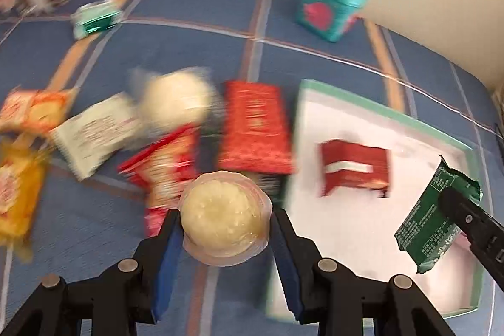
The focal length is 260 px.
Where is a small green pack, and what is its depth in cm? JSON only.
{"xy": [96, 17], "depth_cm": 29.4}
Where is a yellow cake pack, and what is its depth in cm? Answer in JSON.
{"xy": [11, 193], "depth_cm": 16.4}
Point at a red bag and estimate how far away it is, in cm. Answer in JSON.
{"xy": [167, 168], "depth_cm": 19.1}
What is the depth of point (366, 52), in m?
0.34
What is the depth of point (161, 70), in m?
0.28
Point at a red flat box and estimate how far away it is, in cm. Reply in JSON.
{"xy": [255, 125], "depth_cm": 22.9}
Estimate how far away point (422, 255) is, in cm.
13.5
